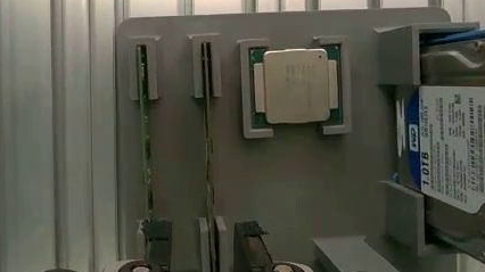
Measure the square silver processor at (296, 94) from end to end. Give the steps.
Real span ≈ 4.3 cm
Edge pixels: (295, 49), (297, 123)
Span in the image = sqrt((297 - 295)^2 + (123 - 49)^2) = 74 px
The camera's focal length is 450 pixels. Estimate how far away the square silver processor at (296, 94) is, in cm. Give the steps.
Depth = focal length * real span / span in the image = 450 * 4.3 / 74 = 26.1 cm
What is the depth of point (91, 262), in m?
0.281
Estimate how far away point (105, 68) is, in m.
0.279
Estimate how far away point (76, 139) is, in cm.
28.0
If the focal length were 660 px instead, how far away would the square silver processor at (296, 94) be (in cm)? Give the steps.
Depth = focal length * real span / span in the image = 660 * 4.3 / 74 = 38.4 cm
